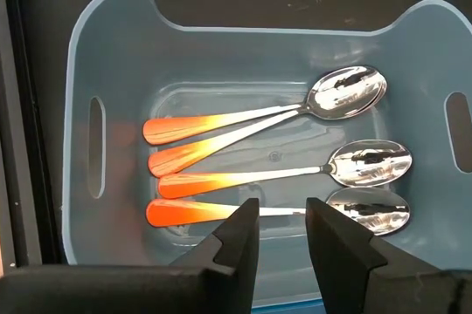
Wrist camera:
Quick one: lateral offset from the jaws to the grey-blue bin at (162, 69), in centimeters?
6.9 centimeters left
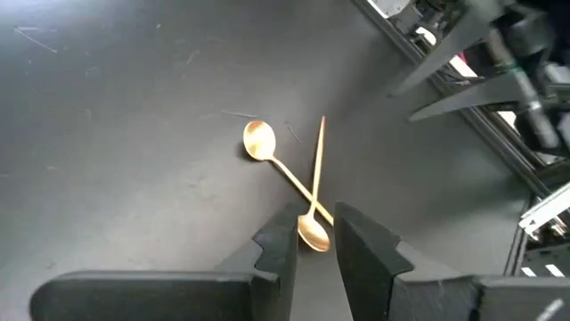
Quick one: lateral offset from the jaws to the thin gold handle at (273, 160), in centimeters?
2.5 centimeters left
